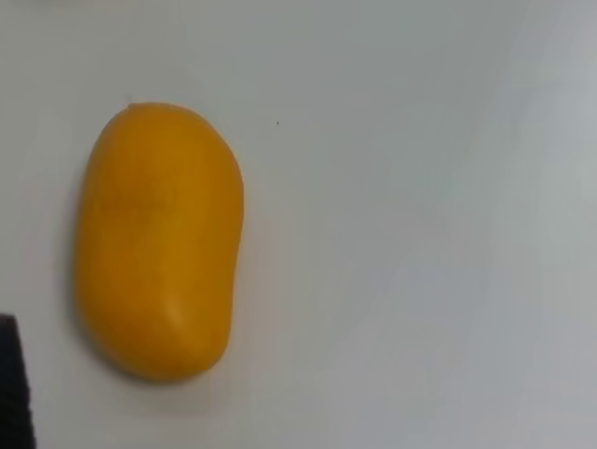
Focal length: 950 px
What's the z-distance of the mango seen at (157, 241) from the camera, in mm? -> Roughly 364 millimetres.
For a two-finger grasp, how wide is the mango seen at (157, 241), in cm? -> Somewhere near 6.5 centimetres.
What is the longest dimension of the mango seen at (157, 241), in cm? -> Around 11.4 centimetres long.
